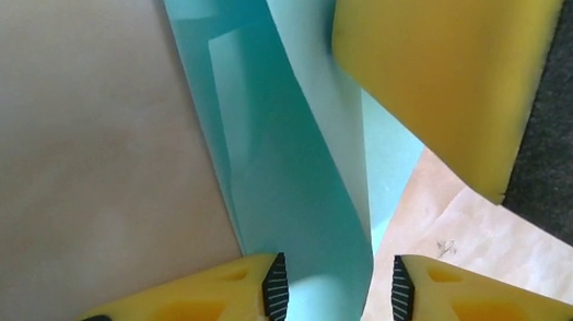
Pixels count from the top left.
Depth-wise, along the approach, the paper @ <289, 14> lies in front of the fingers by 12 millimetres.
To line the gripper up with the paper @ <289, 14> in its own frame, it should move 9 millimetres to the left and 54 millimetres up.
